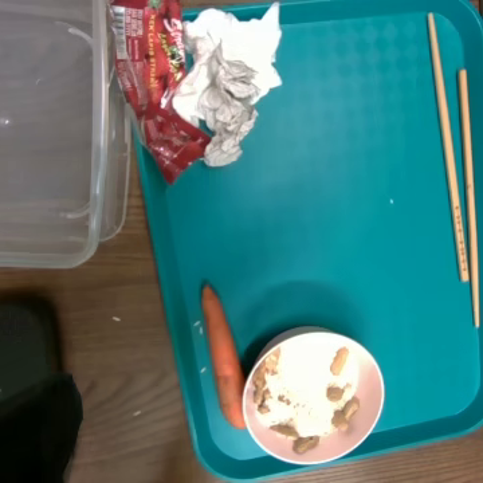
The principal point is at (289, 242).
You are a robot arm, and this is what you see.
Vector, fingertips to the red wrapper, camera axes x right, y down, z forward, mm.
(-100, -192, 213)
